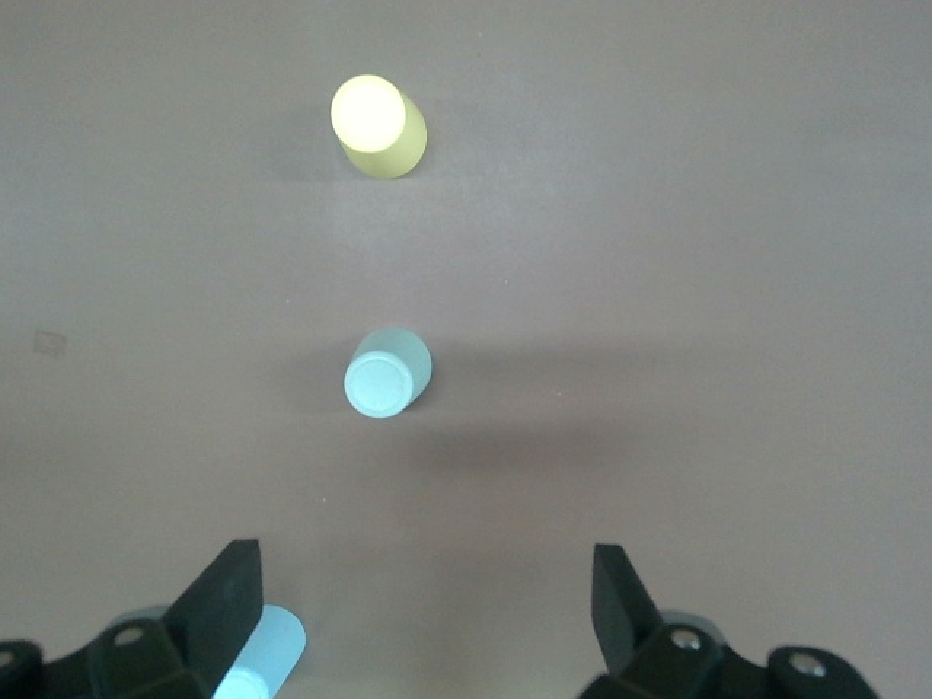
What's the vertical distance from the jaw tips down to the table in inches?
14.9 inches
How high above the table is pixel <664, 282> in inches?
0.0 inches
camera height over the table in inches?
20.8 inches
